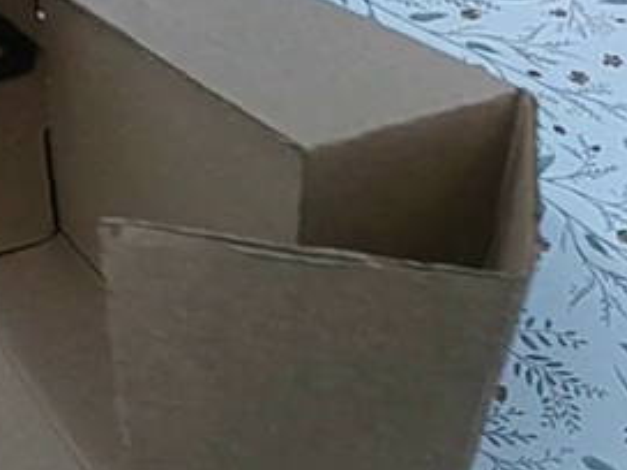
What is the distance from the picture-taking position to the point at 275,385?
120mm

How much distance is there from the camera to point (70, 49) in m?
0.321

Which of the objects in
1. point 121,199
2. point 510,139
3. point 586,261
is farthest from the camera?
point 586,261

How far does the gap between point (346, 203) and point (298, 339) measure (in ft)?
0.099

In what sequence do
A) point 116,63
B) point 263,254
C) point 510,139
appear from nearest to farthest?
point 263,254, point 510,139, point 116,63

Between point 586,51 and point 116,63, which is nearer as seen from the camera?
point 116,63

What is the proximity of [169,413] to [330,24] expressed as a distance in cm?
9.2

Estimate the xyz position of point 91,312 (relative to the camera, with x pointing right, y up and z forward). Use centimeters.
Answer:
(-10.7, -3.7, 36.9)

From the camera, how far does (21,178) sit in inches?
14.73

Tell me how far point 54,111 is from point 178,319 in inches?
10.81

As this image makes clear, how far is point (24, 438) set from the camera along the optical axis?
329mm

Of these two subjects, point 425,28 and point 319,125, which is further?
point 425,28

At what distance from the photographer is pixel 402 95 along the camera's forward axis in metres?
0.143

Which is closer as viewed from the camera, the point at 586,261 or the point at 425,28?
the point at 586,261

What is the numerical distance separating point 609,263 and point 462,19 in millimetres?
252

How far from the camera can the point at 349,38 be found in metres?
0.165

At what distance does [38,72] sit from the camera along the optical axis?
0.350m

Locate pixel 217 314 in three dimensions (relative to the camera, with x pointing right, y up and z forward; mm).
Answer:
(-14, -11, 113)

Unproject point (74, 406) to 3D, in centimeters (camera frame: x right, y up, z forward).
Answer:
(-10.8, -7.6, 33.7)

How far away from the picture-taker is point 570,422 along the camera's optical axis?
356 millimetres

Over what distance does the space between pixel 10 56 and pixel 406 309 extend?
0.928ft

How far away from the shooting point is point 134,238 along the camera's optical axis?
10.6 cm

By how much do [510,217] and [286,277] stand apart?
0.053 m
